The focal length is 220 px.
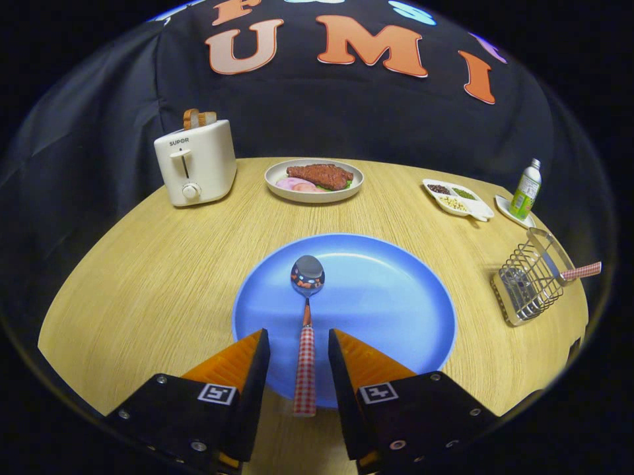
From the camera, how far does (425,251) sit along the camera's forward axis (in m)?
0.275

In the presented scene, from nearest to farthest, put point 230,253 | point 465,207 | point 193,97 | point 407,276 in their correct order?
point 407,276, point 230,253, point 465,207, point 193,97

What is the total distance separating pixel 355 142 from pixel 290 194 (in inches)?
16.98

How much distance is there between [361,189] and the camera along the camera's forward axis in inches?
16.80

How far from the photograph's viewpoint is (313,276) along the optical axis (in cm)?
21.4

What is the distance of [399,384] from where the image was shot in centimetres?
6.4

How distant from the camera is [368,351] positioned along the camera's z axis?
10.6 centimetres

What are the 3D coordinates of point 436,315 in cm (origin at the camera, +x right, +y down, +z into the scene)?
(11.8, 8.4, 17.4)

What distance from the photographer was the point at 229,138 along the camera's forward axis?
393mm

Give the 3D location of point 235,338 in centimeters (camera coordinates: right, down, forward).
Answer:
(-6.0, 8.8, 13.8)

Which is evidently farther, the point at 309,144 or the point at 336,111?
the point at 309,144

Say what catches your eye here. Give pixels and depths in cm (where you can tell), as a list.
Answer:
- blue plate [386,297]: 20.6 cm
- spoon [306,317]: 16.7 cm
- wire holder [528,280]

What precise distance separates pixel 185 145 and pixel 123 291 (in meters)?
0.269

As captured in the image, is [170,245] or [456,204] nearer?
[170,245]

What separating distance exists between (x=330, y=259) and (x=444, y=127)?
679 mm

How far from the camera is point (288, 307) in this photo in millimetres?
193

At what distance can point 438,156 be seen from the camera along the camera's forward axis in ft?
2.020

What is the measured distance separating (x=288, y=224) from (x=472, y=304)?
0.283 meters
